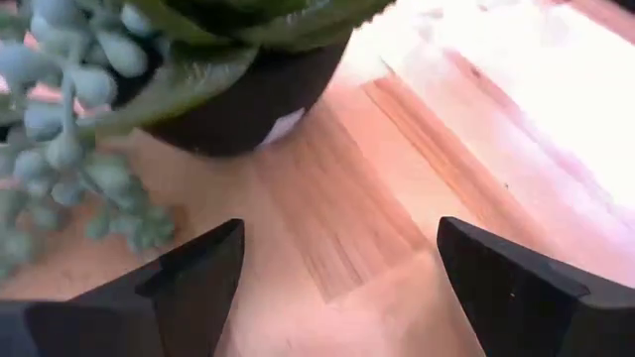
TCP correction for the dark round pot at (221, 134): Left 41 mm and up 33 mm
